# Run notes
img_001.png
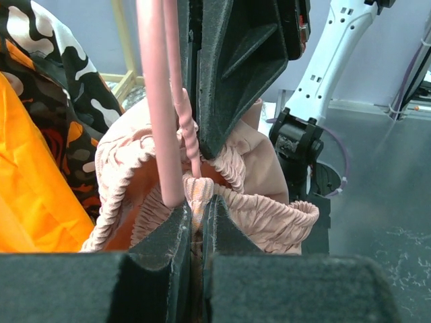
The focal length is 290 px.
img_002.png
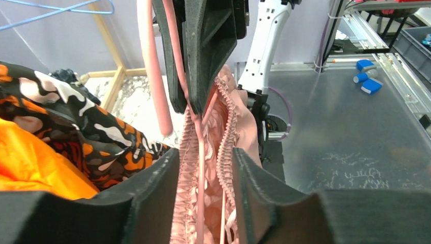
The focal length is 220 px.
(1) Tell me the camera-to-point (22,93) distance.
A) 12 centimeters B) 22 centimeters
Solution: B) 22 centimeters
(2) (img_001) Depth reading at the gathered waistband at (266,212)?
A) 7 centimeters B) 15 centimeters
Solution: B) 15 centimeters
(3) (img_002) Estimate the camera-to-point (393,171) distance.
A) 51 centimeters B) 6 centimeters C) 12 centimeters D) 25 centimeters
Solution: A) 51 centimeters
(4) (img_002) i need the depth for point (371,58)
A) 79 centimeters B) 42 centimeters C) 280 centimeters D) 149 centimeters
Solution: A) 79 centimeters
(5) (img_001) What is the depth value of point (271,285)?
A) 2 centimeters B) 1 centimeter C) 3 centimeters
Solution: C) 3 centimeters
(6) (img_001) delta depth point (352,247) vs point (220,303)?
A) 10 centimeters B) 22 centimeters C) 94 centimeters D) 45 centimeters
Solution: D) 45 centimeters
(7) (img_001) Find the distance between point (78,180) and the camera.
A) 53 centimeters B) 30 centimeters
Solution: B) 30 centimeters
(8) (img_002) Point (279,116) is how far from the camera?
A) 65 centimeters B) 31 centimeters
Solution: A) 65 centimeters
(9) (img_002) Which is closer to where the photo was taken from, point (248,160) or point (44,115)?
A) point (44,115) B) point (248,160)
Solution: B) point (248,160)
